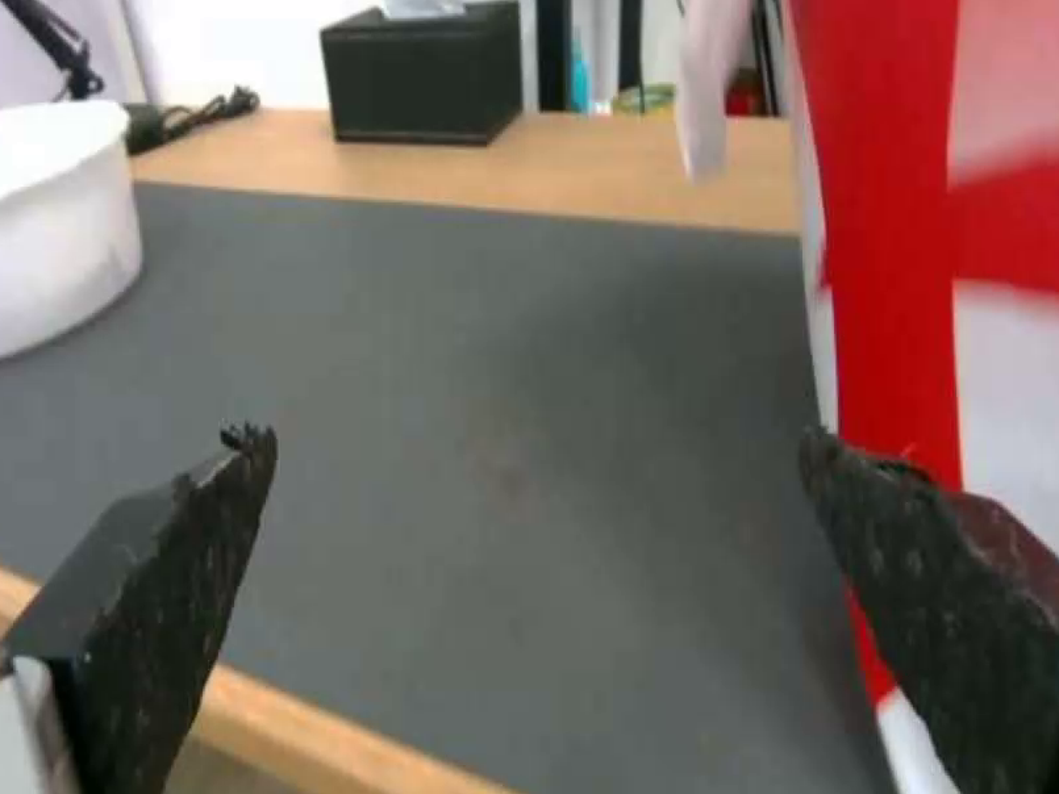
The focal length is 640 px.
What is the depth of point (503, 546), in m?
0.303
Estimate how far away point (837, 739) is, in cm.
22.4
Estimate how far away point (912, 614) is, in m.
0.096
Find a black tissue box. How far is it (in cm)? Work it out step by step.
Pixel: (409, 79)
Opposite edges: (327, 82), (520, 71)
Span in the image = sqrt((520 - 327)^2 + (82 - 71)^2) = 193 px
Actual span: about 22.7 cm
Depth = focal length * actual span / span in the image = 640 * 22.7 / 193 = 75.3 cm
